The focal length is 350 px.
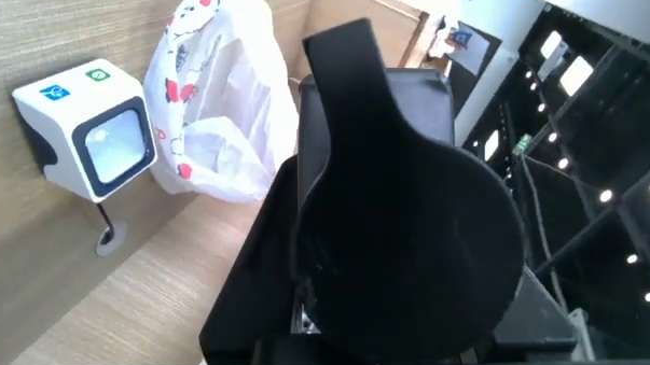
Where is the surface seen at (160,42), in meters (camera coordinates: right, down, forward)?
(-0.192, -0.164, 0.414)

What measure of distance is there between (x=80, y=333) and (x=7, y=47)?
1.284 feet

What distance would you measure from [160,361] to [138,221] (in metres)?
0.22

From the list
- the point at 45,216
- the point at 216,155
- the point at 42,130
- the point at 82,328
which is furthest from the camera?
the point at 216,155

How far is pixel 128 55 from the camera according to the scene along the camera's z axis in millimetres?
396

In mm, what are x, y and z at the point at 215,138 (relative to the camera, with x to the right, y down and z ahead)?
(-191, -77, 619)

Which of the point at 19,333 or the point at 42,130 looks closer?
the point at 42,130

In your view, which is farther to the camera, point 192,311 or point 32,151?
point 192,311

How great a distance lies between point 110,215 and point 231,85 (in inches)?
11.17

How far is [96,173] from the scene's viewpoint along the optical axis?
0.35 meters

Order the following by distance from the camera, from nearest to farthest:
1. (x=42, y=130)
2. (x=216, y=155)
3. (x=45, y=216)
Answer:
(x=42, y=130) < (x=45, y=216) < (x=216, y=155)

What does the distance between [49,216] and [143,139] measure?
0.476 ft

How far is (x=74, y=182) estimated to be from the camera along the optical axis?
35.5cm

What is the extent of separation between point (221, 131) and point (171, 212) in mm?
181

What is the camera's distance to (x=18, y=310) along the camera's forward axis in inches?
16.92

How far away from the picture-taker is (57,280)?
1.533 ft

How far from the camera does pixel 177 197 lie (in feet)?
2.14

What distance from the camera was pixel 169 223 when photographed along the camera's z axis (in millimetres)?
662

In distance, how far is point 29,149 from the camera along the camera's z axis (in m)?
0.34

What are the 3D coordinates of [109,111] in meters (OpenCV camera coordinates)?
(-0.200, -0.066, 0.330)

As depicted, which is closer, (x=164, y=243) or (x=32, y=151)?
(x=32, y=151)

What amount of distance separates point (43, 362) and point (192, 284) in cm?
20.6

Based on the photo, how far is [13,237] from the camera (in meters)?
0.38
